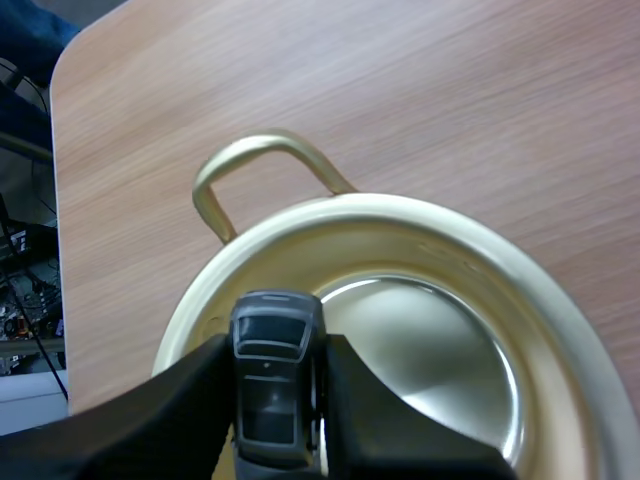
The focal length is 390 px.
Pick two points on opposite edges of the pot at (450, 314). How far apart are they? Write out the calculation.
Actual size ≈ 13.6 cm
Opposite edges: (219, 252), (612, 364)
Size in the image = sqrt((612 - 219)^2 + (364 - 252)^2) = 409 px
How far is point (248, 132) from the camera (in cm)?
25.4
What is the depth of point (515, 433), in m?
0.163
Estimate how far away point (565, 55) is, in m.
0.191
